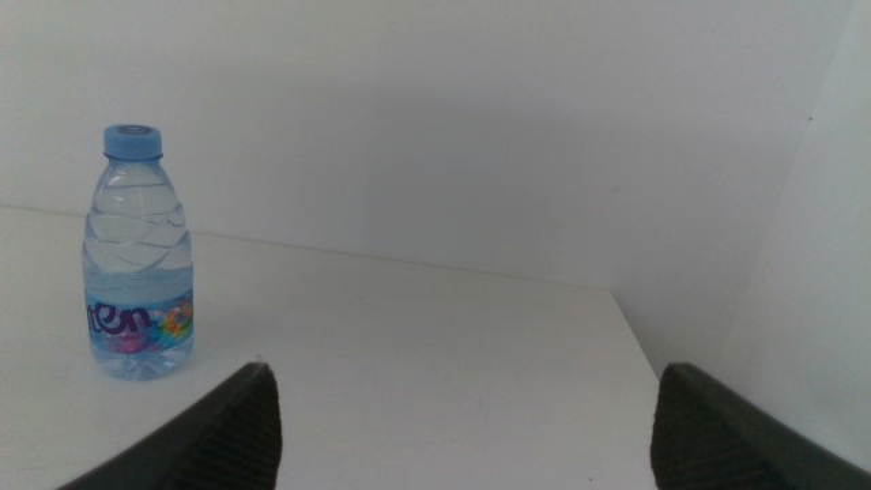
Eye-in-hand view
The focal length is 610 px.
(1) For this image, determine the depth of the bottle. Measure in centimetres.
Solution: Somewhere near 38.3 centimetres.
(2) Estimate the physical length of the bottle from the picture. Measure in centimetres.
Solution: close to 16.5 centimetres
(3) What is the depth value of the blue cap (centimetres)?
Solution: 36.7 centimetres.
